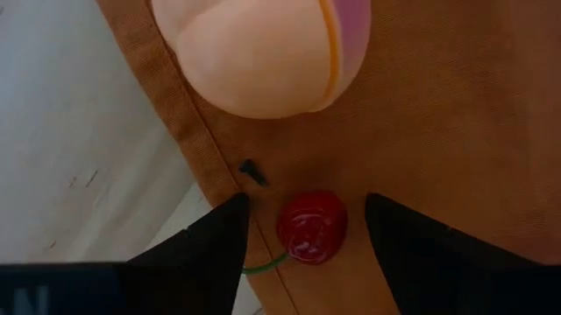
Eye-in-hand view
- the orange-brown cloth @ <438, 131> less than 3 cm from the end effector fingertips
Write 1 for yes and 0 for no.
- 0
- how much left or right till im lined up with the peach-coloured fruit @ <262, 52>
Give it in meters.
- From here, 0.014 m left.
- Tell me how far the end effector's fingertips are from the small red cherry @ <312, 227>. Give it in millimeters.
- 14 mm away.
